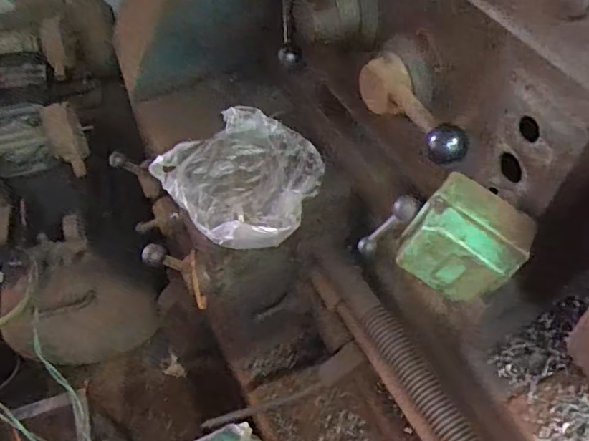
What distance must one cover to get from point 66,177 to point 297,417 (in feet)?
2.042

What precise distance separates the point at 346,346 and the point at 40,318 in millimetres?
605

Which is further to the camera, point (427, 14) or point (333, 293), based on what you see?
point (333, 293)

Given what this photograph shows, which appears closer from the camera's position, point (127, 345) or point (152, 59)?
point (152, 59)

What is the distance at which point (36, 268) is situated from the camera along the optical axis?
105.9 centimetres

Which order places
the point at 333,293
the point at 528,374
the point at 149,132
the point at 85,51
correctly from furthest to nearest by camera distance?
the point at 85,51, the point at 149,132, the point at 333,293, the point at 528,374

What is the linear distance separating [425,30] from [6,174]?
0.819 m

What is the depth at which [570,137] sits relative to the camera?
0.426 m

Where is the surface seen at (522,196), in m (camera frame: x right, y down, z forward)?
(0.210, -0.022, 0.498)

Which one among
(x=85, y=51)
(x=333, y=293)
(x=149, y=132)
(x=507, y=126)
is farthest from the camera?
(x=85, y=51)

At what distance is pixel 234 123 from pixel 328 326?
344 millimetres

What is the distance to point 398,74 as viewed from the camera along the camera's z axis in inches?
22.40

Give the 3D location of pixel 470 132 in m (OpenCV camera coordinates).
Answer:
(0.175, -0.088, 0.538)

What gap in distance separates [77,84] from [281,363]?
90.2 centimetres

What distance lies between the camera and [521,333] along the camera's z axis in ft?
2.285

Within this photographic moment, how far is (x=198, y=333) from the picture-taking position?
1336 millimetres

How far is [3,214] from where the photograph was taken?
97.8cm

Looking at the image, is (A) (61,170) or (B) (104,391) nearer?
(A) (61,170)

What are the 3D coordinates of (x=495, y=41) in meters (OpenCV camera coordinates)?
(0.174, -0.154, 0.468)

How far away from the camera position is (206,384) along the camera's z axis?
136.2cm

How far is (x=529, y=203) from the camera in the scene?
49.6cm

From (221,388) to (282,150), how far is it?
0.791 metres

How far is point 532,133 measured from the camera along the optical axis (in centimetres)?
45.9
